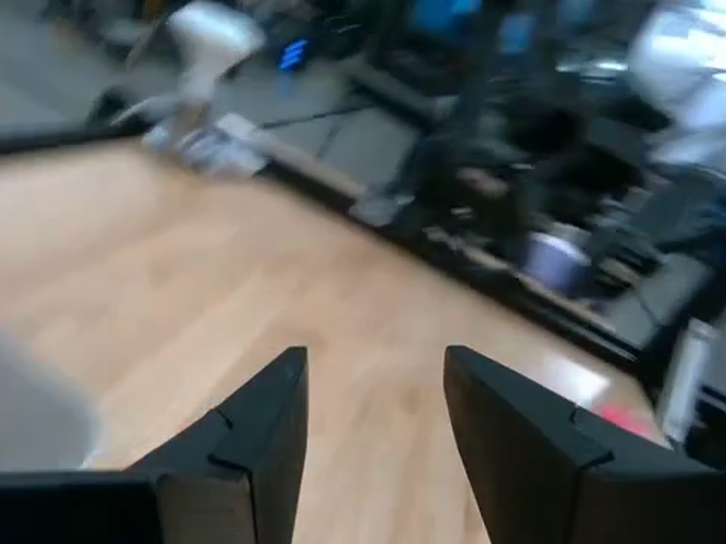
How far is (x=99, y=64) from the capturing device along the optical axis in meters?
3.494

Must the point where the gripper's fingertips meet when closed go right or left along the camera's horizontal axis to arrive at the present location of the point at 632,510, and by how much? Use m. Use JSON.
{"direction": "right", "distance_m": 0.025}

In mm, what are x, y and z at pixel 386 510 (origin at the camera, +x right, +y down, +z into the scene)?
(14, 148, 304)

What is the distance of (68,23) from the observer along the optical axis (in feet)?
12.693

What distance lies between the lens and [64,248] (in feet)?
1.216

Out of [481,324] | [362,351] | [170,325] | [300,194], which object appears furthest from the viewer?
[300,194]

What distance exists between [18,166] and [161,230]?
0.144m

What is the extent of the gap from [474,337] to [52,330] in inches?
16.35

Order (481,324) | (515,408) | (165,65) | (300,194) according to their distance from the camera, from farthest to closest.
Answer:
(165,65) > (300,194) > (481,324) > (515,408)

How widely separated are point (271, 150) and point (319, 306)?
0.370 m

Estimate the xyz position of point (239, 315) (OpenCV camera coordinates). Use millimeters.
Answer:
(-103, 36, 402)

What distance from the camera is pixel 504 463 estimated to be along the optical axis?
7.9 centimetres

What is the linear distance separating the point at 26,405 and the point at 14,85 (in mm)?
3163

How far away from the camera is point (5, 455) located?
20.0 centimetres

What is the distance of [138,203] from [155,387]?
0.810 ft

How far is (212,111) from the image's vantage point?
606 millimetres

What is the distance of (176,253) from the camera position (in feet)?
1.428

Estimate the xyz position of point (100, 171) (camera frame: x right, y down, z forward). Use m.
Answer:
(-0.277, -0.106, 0.497)

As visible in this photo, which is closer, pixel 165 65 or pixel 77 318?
pixel 77 318

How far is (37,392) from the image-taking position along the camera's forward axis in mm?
182

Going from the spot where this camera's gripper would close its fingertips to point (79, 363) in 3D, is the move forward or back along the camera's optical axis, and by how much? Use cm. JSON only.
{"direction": "forward", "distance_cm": 18.0}

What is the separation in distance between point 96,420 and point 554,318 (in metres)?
0.611

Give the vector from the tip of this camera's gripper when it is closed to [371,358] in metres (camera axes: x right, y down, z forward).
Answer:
(0.004, 0.056, 0.324)

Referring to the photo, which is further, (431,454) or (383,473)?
(431,454)

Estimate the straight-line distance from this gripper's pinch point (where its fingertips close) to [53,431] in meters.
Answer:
0.153

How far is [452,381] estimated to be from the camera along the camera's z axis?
0.330ft

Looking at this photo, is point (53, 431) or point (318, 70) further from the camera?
point (318, 70)
